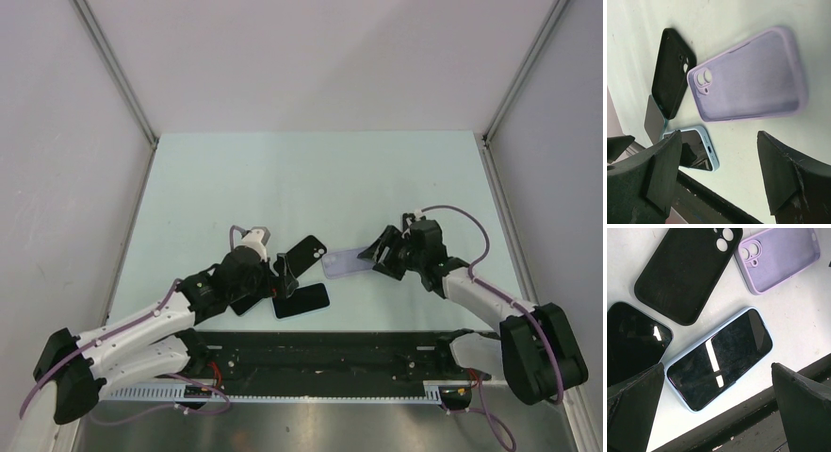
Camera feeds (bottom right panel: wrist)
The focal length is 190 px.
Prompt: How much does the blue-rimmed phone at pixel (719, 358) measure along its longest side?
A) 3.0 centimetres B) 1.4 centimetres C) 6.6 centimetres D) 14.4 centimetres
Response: D) 14.4 centimetres

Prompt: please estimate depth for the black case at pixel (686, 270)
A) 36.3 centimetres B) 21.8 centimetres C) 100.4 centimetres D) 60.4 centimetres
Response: B) 21.8 centimetres

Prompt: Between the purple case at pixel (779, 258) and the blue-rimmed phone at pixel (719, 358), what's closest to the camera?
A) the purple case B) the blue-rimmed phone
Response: B) the blue-rimmed phone

